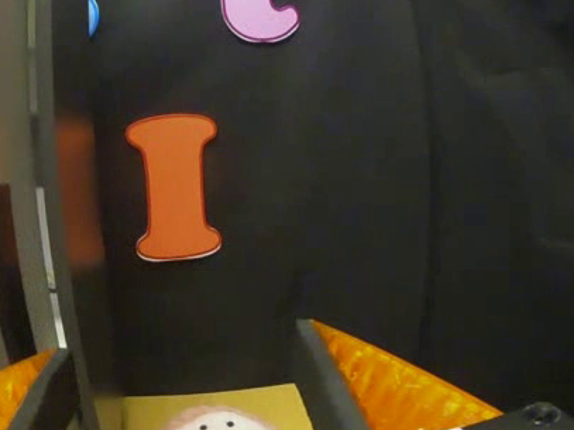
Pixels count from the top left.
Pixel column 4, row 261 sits 16.4 cm from the camera.
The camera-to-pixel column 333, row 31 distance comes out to 86.2 cm.
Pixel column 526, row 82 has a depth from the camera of 77.8 cm.
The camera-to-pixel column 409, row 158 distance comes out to 94.7 cm.
